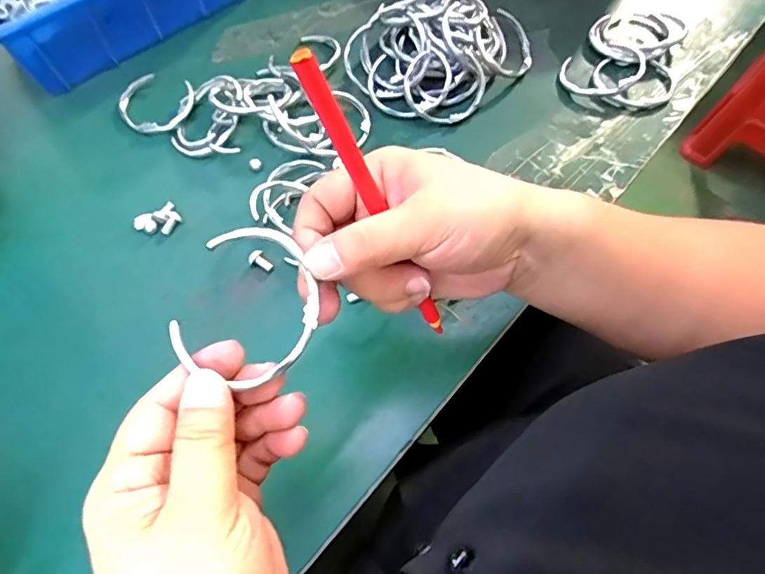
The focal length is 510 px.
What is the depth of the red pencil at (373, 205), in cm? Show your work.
Edges: (297, 50), (438, 333)
Actual size across the line of sight ≈ 14.5 cm
Size in the image = √((438 - 297)² + (333 - 50)²) = 316 px
Depth = focal length · actual size / size in the image = 510 · 14.5 / 316 = 23.4 cm
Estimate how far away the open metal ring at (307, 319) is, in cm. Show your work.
Edges: (245, 227), (244, 391)
Actual size across the line of sight ≈ 6.8 cm
Size in the image = √((245 - 244)² + (391 - 227)²) = 164 px
Depth = focal length · actual size / size in the image = 510 · 6.8 / 164 = 21.1 cm
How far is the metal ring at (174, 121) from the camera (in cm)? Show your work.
Edges: (117, 104), (194, 104)
Actual size across the line of sight ≈ 6.5 cm
Size in the image = 194 - 117 = 77 px
Depth = focal length · actual size / size in the image = 510 · 6.5 / 77 = 43.1 cm
